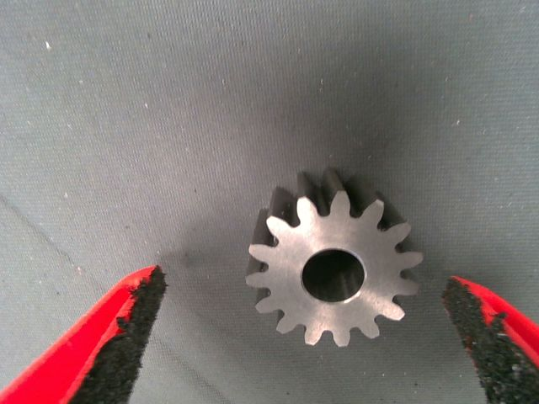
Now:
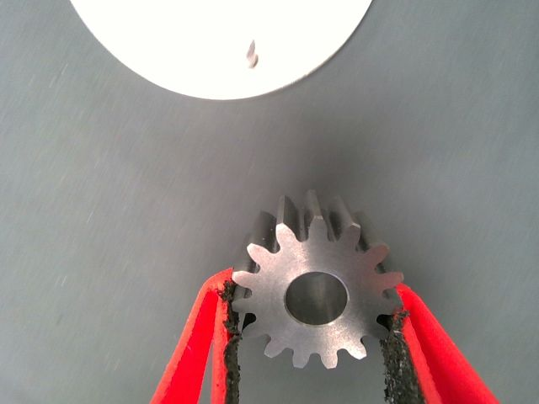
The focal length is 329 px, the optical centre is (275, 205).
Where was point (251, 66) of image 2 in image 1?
out of view
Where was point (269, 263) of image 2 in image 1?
moved
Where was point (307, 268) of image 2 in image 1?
moved
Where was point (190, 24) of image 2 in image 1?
out of view
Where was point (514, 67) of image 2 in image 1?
out of view
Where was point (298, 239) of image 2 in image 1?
moved
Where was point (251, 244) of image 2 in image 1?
moved
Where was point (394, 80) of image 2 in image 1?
out of view
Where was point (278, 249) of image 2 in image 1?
moved
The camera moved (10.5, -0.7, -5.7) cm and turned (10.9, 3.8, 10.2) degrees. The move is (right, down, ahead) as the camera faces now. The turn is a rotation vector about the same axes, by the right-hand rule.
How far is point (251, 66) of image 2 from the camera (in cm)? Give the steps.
In image 1: out of view, so can't triangulate
Estimated depth ≈ 13.6 cm
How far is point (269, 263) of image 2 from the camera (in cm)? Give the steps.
In image 1: it moved, so can't triangulate
Estimated depth ≈ 7.7 cm
